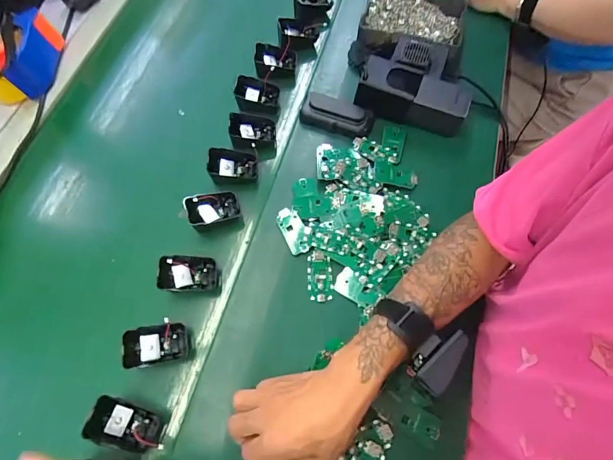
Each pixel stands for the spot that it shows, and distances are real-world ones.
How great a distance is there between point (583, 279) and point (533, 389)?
0.098 metres

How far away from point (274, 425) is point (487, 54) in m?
0.636

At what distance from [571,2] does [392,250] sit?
0.485m

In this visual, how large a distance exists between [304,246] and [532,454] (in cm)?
29.6

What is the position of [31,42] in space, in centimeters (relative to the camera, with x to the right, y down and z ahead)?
(-43.4, -29.6, 55.6)

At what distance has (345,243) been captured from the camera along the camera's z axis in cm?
46.0

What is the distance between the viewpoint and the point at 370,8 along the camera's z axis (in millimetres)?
610

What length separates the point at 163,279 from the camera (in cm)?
42.2

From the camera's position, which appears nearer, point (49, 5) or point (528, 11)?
point (528, 11)

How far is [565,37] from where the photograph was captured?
0.623 m

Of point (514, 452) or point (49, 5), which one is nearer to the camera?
point (514, 452)

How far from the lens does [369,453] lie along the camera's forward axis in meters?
0.378

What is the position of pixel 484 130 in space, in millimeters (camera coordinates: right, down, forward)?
(273, -153, 566)

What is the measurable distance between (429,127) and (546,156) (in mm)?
252

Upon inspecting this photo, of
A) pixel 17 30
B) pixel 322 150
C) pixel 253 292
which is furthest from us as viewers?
pixel 17 30

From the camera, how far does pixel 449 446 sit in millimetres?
460

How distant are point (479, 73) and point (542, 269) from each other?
0.420 meters

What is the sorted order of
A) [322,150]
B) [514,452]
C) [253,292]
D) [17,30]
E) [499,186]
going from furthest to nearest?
[17,30] > [322,150] > [253,292] > [499,186] > [514,452]

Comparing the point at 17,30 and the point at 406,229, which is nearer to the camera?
the point at 406,229

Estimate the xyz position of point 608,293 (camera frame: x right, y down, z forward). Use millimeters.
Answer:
(184, 39, 228)

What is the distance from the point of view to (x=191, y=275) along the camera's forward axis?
1.477 feet

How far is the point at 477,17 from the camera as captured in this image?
61.8 cm

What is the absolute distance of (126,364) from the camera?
0.390m
